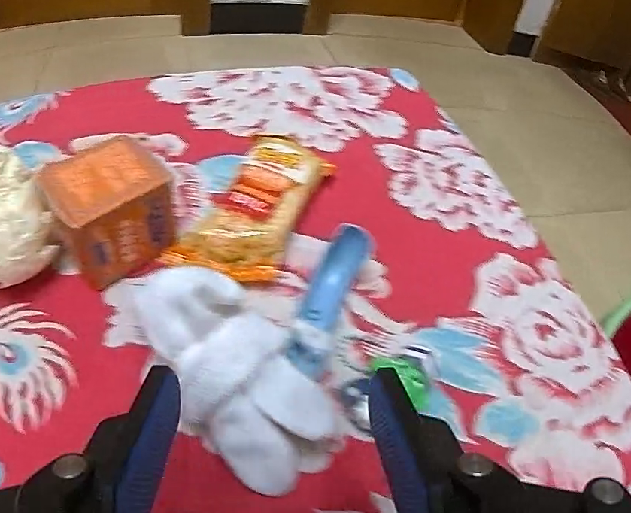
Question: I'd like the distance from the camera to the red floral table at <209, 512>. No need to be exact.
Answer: About 15 cm from the camera.

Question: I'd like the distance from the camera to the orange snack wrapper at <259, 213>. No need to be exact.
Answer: About 21 cm from the camera.

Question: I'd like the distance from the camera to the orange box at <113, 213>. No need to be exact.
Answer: About 17 cm from the camera.

